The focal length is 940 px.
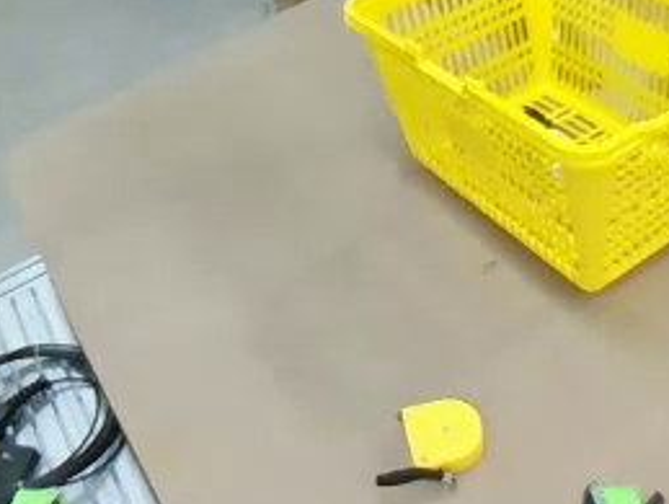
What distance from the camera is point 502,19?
3.364 feet

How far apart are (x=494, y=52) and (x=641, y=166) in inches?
15.05

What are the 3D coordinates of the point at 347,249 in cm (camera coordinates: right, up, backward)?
(1.3, 0.2, -93.9)

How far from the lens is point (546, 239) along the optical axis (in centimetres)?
80.8

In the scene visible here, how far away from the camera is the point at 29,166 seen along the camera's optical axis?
1268 millimetres

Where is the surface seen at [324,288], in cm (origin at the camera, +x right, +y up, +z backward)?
(-1.0, -3.5, -91.3)

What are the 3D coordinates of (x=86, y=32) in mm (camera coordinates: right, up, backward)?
(-965, 855, -3520)

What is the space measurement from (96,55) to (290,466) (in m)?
2.861

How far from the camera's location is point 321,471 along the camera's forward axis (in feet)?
2.489

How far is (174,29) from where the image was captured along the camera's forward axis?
3353mm

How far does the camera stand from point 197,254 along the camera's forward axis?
1.009 m

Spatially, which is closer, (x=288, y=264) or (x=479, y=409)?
(x=479, y=409)

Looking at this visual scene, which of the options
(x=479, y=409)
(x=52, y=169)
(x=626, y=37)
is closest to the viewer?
(x=479, y=409)

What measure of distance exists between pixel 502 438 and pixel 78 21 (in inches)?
129.51

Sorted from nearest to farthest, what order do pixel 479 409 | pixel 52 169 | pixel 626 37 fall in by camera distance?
pixel 479 409 → pixel 626 37 → pixel 52 169

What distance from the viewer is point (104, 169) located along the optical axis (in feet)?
3.916

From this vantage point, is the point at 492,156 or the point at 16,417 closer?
the point at 492,156

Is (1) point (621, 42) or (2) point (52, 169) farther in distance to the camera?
(2) point (52, 169)

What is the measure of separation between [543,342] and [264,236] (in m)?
0.346

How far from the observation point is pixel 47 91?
3.249 m

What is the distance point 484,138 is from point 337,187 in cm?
25.1

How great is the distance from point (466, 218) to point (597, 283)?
6.64 inches

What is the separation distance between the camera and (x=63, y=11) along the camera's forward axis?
373.5 centimetres
